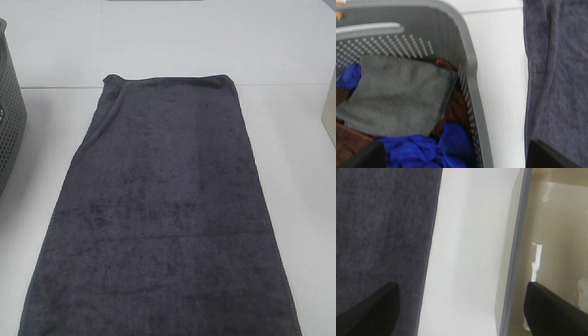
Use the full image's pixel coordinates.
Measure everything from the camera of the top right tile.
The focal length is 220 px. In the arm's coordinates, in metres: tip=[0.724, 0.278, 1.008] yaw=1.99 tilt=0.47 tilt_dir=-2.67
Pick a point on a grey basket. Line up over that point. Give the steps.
Grey basket: pixel (470, 90)
Where the gripper would land: (456, 134)
Error right in the picture ≈ 0.015 m
Error up in the picture ≈ 0.053 m
Picture right, in the arm's axes = (cos(yaw), sin(yaw)) = (cos(1.99), sin(1.99)) = (-0.407, 0.913)
Picture up, in the arm's axes = (-sin(yaw), cos(yaw)) = (-0.913, -0.407)
Move = error right × picture right + error up × picture up = 0.015 × (-0.407, 0.913) + 0.053 × (-0.913, -0.407) = (-0.054, -0.008) m
Goal = tip + move = (0.724, 0.278) + (-0.054, -0.008) = (0.670, 0.270) m
Length of the move = √((-0.054)² + (-0.008)²) = 0.055 m
Lined up before the move (within 0.02 m)? 0.055 ≥ 0.02, so no
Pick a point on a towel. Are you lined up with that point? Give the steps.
Towel: pixel (566, 76)
Where the gripper would land: (456, 134)
Error right in the picture ≈ 0.199 m
Error up in the picture ≈ 0.105 m
Picture right, in the arm's axes = (cos(yaw), sin(yaw)) = (cos(1.99), sin(1.99)) = (-0.407, 0.913)
Picture up, in the arm's axes = (-sin(yaw), cos(yaw)) = (-0.913, -0.407)
Move = error right × picture right + error up × picture up = 0.199 × (-0.407, 0.913) + 0.105 × (-0.913, -0.407) = (-0.177, 0.139) m
Goal = tip + move = (0.724, 0.278) + (-0.177, 0.139) = (0.547, 0.417) m
Length of the move = √((-0.177)² + 0.139²) = 0.225 m
Lined up (within 0.02 m)? 0.225 ≥ 0.02, so no
